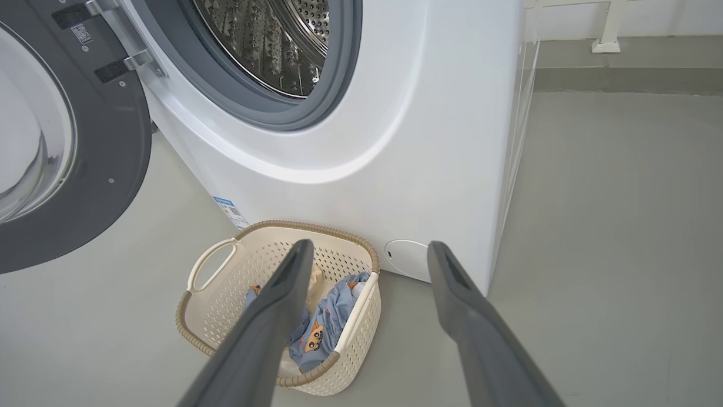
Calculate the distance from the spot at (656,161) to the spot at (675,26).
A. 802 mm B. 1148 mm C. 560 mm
C

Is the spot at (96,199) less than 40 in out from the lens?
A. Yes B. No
A

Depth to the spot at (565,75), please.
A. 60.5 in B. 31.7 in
B

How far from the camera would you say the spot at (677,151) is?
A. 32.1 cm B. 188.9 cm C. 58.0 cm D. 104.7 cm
C

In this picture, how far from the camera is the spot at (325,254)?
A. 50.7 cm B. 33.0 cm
A

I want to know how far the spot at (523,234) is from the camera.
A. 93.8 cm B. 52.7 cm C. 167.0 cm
B

